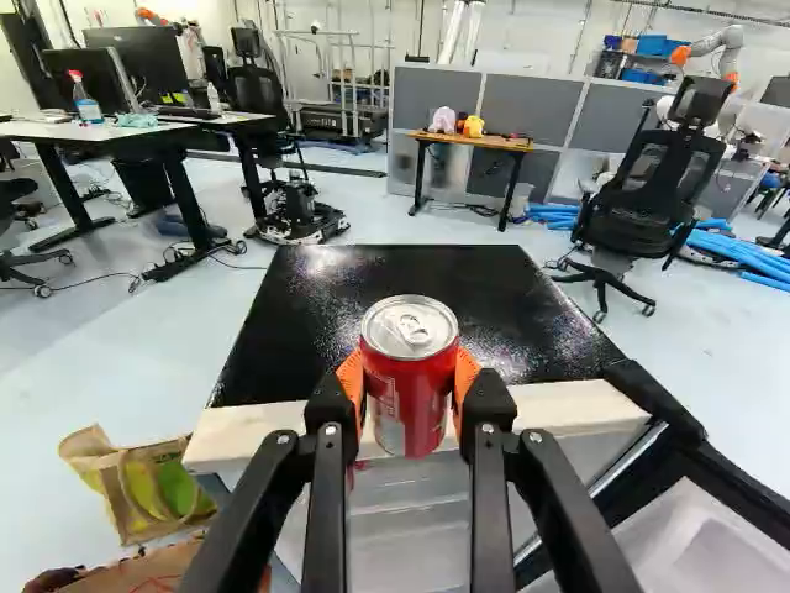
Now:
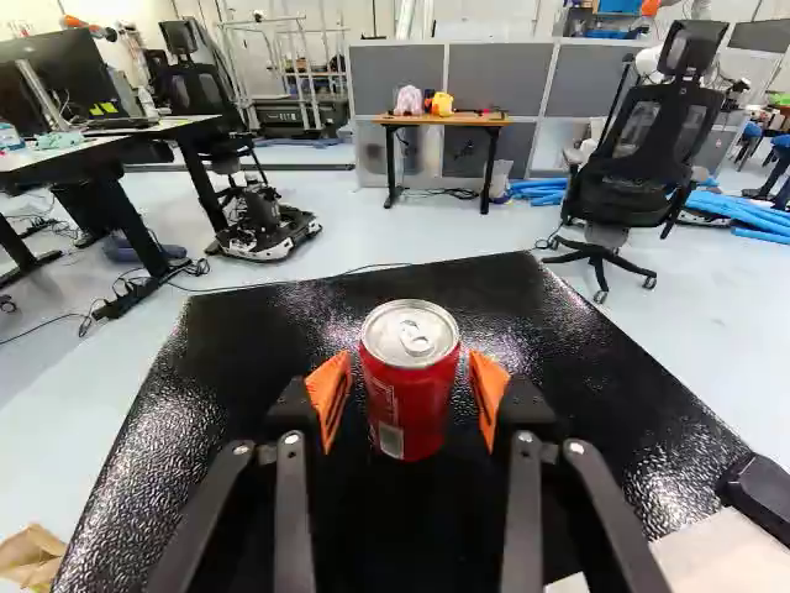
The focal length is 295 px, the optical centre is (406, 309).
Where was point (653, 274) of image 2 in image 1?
[652, 303]
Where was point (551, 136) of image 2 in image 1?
[572, 166]
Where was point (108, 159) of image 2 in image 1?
[175, 143]
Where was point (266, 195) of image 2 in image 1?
[304, 191]
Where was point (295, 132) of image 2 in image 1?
[334, 137]
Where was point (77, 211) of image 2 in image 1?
[134, 185]
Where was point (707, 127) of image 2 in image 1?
[710, 172]
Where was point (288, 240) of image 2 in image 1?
[318, 232]
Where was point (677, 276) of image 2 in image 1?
[676, 307]
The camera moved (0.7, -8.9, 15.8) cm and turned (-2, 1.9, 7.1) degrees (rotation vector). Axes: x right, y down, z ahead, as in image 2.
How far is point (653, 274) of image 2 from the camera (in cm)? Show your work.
In image 1: (652, 303)
Lens distortion: small
Without the rotation = (652, 303) rotated by (2, -1.9, -7.1) degrees = (633, 264)
Shift in x = 633 - 653 = -20 px
Pixels from centre = 633 - 406 = 227 px
Depth = (focal length * move right - pixels from centre * move ahead) / shift = (295 * 0.7 - 227 * 15.8) / (-20) = (206.5 - 3586.6) / (-20) = -3380.1 / (-20) = 169.0 cm
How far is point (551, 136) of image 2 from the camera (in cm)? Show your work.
In image 1: (572, 166)
Lens distortion: small
Without the rotation = (572, 166) rotated by (2, -1.9, -7.1) degrees = (543, 137)
Shift in x = 543 - 551 = -8 px, too small to triangulate
Depth by eye: about 264.6 cm
